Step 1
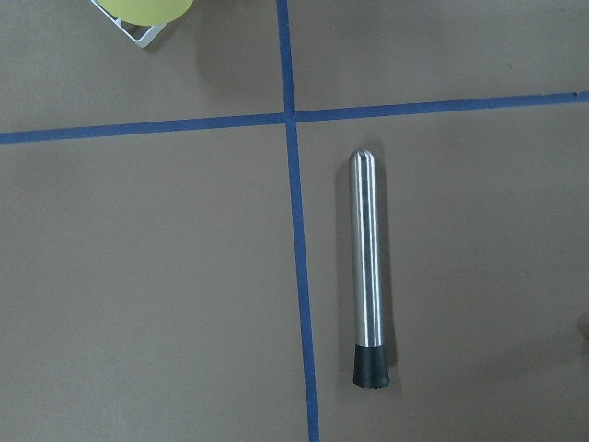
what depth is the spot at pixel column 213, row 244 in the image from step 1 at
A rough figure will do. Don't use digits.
thirty-nine centimetres
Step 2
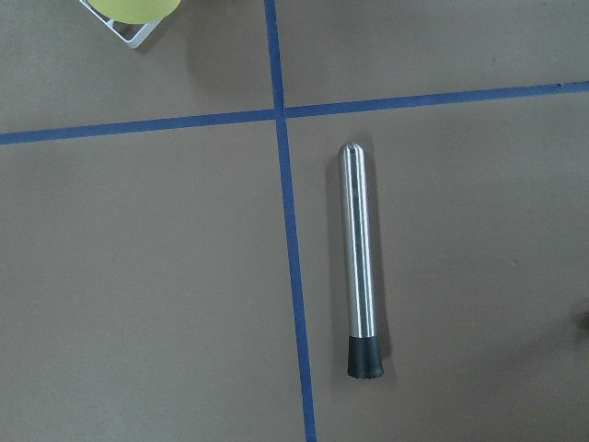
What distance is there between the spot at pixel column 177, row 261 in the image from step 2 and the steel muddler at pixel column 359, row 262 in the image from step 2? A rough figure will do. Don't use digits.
seventeen centimetres
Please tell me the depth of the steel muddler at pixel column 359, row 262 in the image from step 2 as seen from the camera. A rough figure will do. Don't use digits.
thirty-nine centimetres
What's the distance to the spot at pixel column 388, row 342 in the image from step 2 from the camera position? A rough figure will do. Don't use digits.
forty centimetres
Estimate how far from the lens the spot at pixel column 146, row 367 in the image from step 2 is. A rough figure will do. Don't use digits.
forty centimetres
